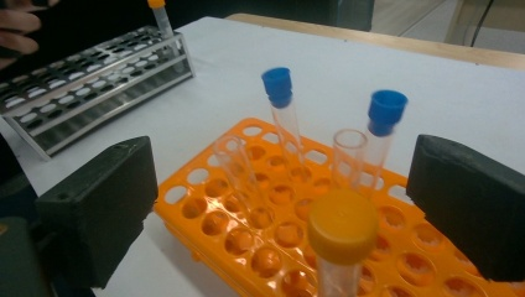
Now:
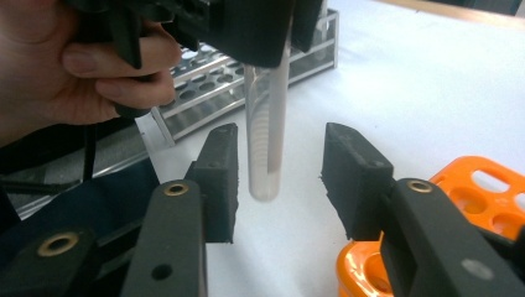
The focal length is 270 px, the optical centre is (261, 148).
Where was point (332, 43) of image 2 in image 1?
[185, 58]
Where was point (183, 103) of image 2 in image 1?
[51, 120]
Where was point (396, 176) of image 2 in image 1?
hidden
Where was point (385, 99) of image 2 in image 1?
[227, 95]
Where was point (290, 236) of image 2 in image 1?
hidden
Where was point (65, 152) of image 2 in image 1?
out of view
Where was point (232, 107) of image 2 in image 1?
[103, 119]
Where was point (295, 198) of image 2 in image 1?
hidden
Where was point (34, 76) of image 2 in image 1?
out of view
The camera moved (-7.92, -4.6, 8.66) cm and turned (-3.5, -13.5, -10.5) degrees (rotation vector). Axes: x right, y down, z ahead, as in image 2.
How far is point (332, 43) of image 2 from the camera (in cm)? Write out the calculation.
Match in image 1: (185, 58)
Lens distortion: small
With the camera's turn undone = (185, 58) rotated by (3.5, 13.5, 10.5) degrees = (268, 36)
Shift in x = 268 - 332 = -64 px
Pixels from centre = 268 - 261 = 7 px
Depth = (focal length * move right - pixels from centre * move ahead) / shift = (270 * (-7.92) - 7 * 8.66) / (-64) = (-2138.4 - 60.62) / (-64) = -2199.02 / (-64) = 34.4 cm
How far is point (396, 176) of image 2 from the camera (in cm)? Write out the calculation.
Match in image 1: hidden, so can't triangulate
Depth by eye ~ 22.6 cm
